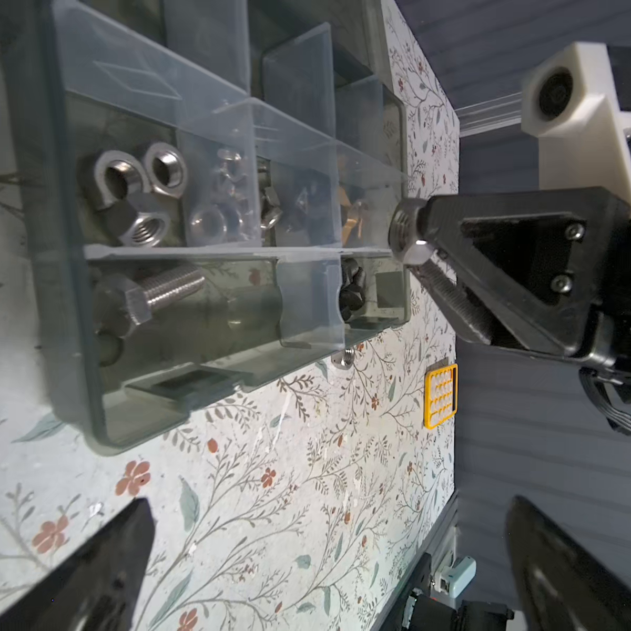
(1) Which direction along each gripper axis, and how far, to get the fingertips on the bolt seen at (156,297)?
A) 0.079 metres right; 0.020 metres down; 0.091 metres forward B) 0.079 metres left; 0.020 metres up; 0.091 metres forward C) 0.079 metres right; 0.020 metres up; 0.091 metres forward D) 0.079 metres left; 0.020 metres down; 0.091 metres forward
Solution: B)
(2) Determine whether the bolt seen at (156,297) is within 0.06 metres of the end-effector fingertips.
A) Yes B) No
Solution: B)
